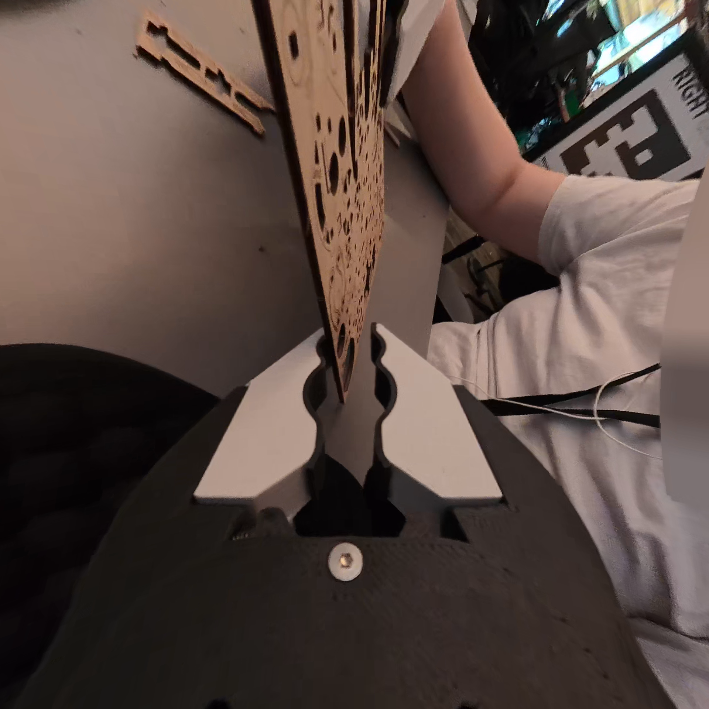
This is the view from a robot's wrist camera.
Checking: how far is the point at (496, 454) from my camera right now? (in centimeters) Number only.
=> 7.3
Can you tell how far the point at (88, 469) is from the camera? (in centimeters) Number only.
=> 8.6
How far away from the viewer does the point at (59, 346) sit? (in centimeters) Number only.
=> 9.3
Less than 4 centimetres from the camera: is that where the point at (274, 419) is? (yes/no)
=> No
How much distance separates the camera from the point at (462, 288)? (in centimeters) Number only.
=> 209.6
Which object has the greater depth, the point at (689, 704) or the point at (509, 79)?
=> point at (509, 79)
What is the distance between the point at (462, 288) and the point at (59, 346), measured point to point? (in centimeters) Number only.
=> 222.7
